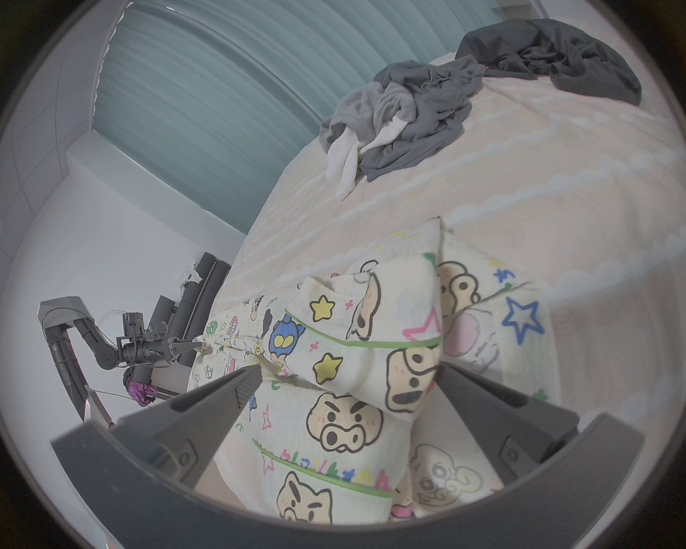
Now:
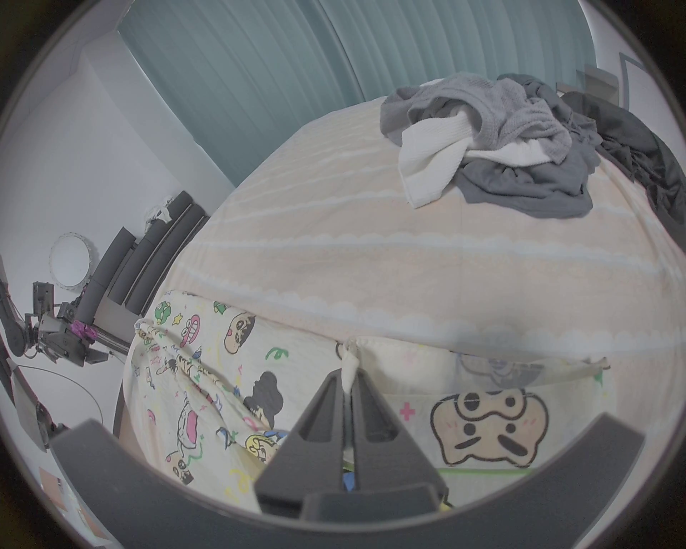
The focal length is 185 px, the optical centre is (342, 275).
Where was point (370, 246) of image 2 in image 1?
[317, 233]
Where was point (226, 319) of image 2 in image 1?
[250, 304]
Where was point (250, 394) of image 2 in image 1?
[262, 330]
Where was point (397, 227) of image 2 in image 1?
[330, 217]
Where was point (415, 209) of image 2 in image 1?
[340, 202]
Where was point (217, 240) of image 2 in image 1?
[241, 273]
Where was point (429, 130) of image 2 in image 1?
[336, 148]
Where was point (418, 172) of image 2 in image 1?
[340, 178]
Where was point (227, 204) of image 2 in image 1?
[243, 248]
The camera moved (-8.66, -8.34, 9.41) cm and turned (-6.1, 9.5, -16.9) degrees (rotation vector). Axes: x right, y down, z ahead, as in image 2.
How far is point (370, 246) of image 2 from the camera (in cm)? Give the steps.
Same point in image 1: (317, 233)
Lens distortion: small
Without the rotation = (317, 233) rotated by (6.1, -9.5, 16.9) degrees = (301, 200)
Shift in x = 301 - 370 = -69 px
Pixels from centre = 301 - 342 = -41 px
Depth = (focal length * move right - pixels from centre * move ahead) / shift = (185 * (-8.66) - (-41) * 9.41) / (-69) = (-1602.1 - (-385.81)) / (-69) = -1216.29 / (-69) = 17.6 cm
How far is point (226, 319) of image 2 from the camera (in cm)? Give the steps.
Same point in image 1: (250, 304)
Lens distortion: too large to triangulate
Depth ~ 17.7 cm
